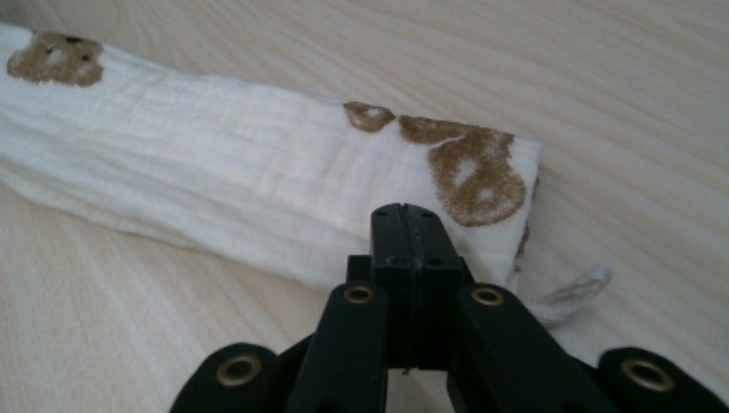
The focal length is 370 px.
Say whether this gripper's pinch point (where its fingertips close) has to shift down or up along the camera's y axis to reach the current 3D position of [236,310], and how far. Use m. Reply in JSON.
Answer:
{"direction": "down", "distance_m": 0.024}

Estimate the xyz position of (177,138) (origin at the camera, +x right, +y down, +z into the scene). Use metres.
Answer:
(-0.060, -0.022, 0.121)

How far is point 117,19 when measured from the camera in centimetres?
19.8

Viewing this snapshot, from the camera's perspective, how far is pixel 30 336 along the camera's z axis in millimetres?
120

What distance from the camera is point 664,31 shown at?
0.507ft

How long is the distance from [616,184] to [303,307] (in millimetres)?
110

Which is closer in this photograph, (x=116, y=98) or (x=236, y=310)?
(x=236, y=310)

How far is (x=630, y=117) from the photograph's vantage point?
13.6 centimetres

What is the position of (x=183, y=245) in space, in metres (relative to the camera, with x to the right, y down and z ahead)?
(-0.062, 0.013, 0.129)

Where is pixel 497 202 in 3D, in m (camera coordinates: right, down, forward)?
(0.034, -0.001, 0.094)

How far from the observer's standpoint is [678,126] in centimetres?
13.2

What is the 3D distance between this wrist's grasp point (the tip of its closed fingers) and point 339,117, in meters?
0.041

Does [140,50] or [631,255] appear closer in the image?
[631,255]

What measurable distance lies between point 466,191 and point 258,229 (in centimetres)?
5.7

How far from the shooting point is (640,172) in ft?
0.411

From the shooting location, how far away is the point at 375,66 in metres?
0.161

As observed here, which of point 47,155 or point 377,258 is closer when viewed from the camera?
point 377,258

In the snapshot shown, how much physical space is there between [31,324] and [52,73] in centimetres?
9.4

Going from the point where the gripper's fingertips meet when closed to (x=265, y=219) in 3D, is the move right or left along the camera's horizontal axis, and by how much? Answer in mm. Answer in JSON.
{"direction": "left", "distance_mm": 36}

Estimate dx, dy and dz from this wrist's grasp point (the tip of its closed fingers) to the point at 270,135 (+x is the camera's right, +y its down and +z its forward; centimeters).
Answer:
(-3.9, -3.2, 0.8)

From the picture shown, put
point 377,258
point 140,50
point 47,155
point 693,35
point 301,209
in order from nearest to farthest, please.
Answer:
point 377,258 → point 301,209 → point 47,155 → point 693,35 → point 140,50

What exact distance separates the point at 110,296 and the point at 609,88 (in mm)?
196

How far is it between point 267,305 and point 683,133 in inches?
6.10

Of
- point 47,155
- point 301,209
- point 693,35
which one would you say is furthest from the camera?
point 693,35

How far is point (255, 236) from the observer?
102 millimetres

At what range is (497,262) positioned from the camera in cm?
9.2

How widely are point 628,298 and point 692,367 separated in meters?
0.021
